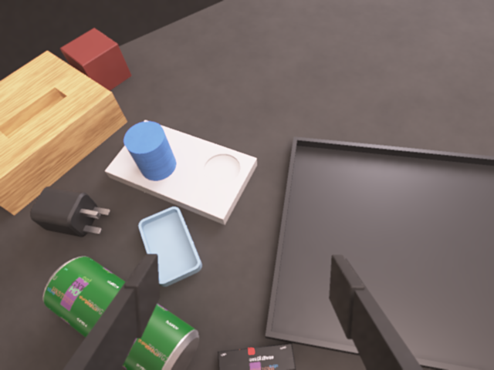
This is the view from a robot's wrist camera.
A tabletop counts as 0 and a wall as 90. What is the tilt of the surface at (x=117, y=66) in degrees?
90 degrees
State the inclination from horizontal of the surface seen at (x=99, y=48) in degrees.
1 degree
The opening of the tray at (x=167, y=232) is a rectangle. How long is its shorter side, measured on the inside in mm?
40mm
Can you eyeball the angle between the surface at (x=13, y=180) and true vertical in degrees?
0 degrees
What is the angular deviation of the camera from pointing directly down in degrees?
31 degrees
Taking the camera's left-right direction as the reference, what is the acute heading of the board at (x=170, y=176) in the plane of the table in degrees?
25 degrees
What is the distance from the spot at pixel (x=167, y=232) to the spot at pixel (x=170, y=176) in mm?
64mm
